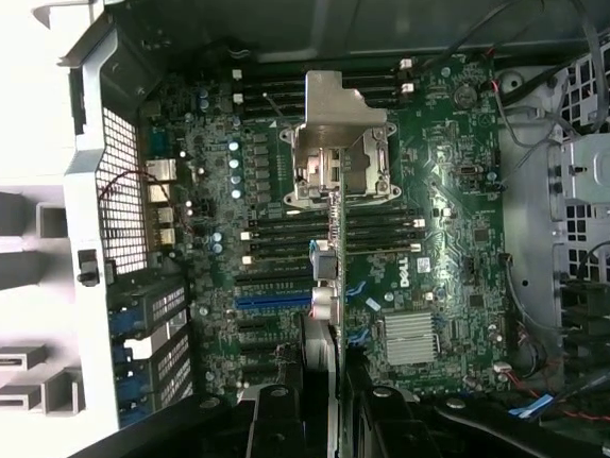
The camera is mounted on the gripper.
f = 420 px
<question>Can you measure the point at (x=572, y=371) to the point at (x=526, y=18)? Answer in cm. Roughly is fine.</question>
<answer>27</answer>
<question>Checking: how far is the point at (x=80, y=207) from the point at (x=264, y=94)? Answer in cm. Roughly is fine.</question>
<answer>20</answer>
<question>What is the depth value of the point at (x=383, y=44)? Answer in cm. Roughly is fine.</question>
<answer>35</answer>
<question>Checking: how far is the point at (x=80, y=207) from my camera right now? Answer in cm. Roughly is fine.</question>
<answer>22</answer>
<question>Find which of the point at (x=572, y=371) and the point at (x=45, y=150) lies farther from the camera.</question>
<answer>point at (x=45, y=150)</answer>
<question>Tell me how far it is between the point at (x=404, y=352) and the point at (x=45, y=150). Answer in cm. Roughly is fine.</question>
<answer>38</answer>
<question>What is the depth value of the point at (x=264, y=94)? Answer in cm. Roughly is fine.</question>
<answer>36</answer>
